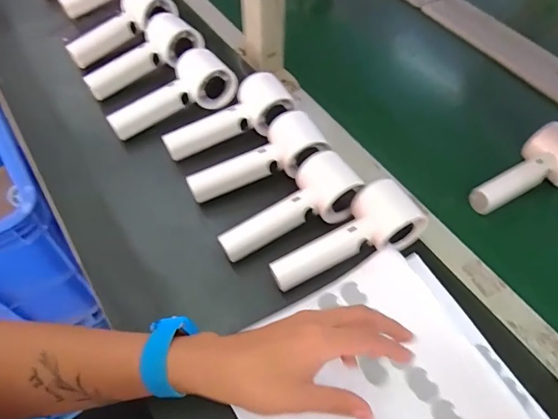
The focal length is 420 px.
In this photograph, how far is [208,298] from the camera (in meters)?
0.447

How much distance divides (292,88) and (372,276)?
0.301 metres

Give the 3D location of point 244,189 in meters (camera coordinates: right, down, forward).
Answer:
(-0.039, -0.023, 0.484)

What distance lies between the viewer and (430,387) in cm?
35.6

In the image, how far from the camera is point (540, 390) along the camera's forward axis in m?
0.354

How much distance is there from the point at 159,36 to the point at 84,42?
113 millimetres

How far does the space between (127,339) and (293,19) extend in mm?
659

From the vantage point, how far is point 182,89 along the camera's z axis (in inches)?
20.93

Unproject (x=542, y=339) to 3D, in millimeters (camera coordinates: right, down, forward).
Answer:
(247, 122, 389)

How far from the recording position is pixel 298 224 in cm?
43.9

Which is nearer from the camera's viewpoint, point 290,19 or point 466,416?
point 466,416

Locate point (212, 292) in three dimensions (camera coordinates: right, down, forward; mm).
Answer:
(-69, 87, 447)

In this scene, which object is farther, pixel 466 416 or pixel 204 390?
pixel 466 416

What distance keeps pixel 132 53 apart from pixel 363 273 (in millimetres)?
420

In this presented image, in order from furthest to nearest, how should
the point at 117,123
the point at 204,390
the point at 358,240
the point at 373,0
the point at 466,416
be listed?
the point at 373,0, the point at 117,123, the point at 358,240, the point at 466,416, the point at 204,390

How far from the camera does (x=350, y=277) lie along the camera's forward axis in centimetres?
41.7

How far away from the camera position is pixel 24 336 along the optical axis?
0.318 m

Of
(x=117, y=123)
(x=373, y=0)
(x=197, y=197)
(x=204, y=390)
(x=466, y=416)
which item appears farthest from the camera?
(x=373, y=0)

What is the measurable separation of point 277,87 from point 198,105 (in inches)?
4.26

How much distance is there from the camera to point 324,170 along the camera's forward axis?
1.431 feet

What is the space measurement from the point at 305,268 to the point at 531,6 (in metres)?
1.004

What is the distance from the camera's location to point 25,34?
681mm

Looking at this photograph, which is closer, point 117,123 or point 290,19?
point 117,123
